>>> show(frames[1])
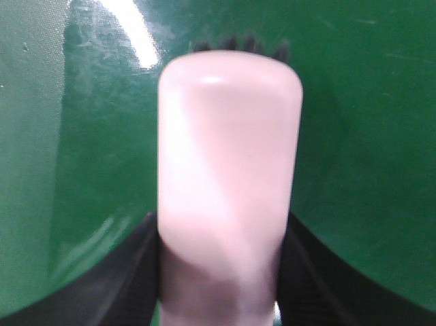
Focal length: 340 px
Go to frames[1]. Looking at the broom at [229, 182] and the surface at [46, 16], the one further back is the surface at [46, 16].
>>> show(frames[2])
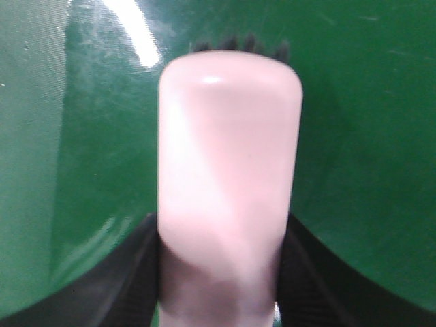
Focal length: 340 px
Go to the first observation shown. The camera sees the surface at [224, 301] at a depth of 10cm.
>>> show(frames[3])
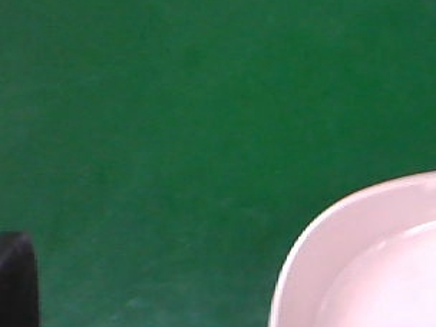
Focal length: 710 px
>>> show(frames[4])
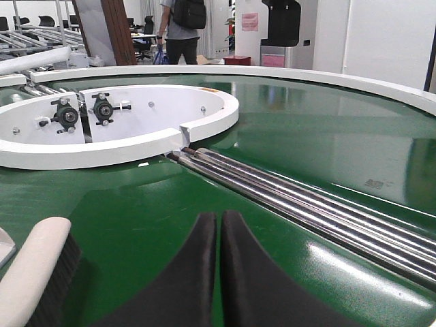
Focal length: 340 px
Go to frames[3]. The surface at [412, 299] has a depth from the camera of 39cm.
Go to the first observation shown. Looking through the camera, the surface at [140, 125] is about 22cm away.
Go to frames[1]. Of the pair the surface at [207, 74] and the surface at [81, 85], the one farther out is the surface at [81, 85].
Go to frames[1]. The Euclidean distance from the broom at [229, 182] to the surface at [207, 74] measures 3cm.
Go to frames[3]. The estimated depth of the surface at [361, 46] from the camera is 50cm.
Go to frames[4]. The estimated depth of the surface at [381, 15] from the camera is 320cm.
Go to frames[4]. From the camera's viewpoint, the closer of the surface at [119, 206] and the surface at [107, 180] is the surface at [119, 206].
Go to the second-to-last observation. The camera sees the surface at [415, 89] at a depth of 47cm.
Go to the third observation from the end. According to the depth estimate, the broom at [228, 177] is 10cm from the camera.
